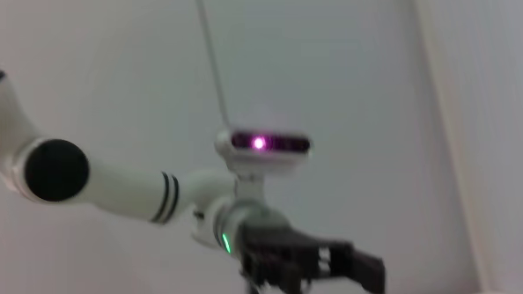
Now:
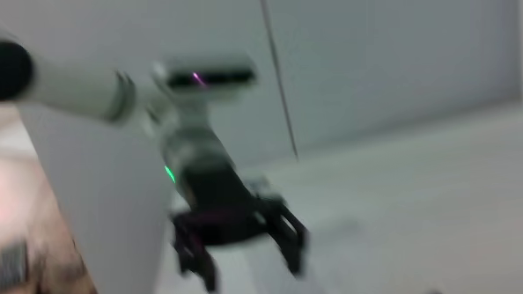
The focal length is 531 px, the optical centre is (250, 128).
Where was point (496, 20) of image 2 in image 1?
[444, 199]
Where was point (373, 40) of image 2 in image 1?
[339, 213]
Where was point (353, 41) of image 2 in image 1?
[321, 213]
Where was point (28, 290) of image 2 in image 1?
out of view
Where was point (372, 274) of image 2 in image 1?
out of view
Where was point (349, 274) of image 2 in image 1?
out of view
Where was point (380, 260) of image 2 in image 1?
out of view
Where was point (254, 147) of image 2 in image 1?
out of view
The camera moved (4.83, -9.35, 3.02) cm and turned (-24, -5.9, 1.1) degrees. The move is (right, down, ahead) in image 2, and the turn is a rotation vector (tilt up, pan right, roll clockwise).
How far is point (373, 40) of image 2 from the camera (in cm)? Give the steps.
In image 1: (339, 213)
Lens distortion: small
Corrected for the turn = (339, 213) rotated by (24, 5.9, -1.1) degrees = (399, -17)
Shift in y = -17 - 40 = -57 px
Pixels from centre = -17 - 128 = -145 px
Depth = (focal length × move down - pixels from centre × move ahead) / shift = (531 × (-9.35) - (-145) × 3.02) / (-57) = (-4964.85 - (-437.9)) / (-57) = -4526.95 / (-57) = 79.4 cm
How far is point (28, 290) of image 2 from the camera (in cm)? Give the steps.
In image 1: out of view, so can't triangulate
Depth ≈ 168.2 cm
